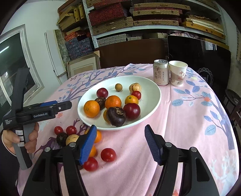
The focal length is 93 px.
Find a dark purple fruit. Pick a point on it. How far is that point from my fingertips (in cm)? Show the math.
Where the fingertips would meet: at (122, 128), depth ≈ 12.9 cm
Dark purple fruit: at (116, 116), depth ≈ 17.8 cm
Forward = object depth − fingertip depth = 17.8 − 12.9 = 4.9 cm
Right of the fingertips ≈ -1.1 cm
Down from the fingertips ≈ -1.0 cm
Distance = √(forward² + right² + down²) = √(4.9² + (-1.1)² + (-1.0)²) = 5.1 cm
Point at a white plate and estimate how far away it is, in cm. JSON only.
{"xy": [152, 96], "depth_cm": 26.0}
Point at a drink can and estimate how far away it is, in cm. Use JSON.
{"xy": [161, 72], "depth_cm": 29.0}
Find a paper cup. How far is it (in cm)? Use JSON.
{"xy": [178, 73], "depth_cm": 26.0}
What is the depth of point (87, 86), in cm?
44.5
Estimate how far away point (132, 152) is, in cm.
16.7
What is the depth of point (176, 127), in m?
0.18
